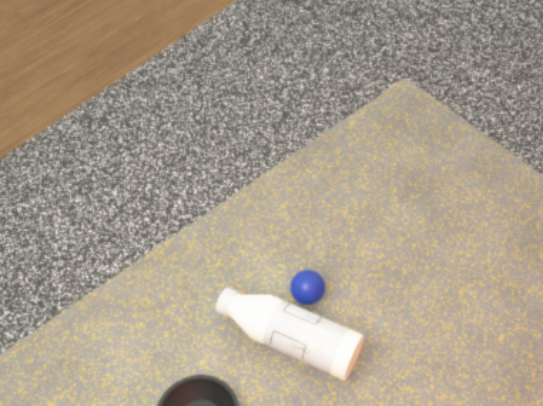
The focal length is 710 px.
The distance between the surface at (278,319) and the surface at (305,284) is 2 inches.
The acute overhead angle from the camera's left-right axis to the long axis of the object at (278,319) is 28°.
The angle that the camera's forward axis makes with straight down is 37°.
